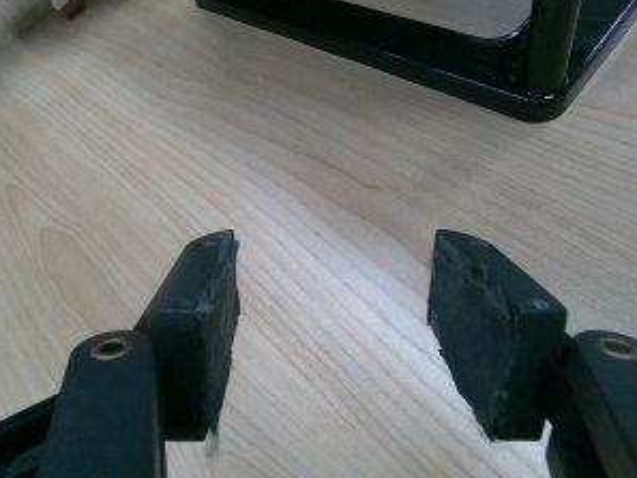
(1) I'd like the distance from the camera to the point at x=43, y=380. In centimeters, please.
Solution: 21.4 cm.
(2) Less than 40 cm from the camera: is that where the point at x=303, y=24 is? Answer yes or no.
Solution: yes
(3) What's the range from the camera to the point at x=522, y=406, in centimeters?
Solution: Around 7.6 cm.
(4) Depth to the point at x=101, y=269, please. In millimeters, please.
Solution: About 238 mm.
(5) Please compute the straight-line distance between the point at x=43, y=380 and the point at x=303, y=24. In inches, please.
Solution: Approximately 9.4 in.
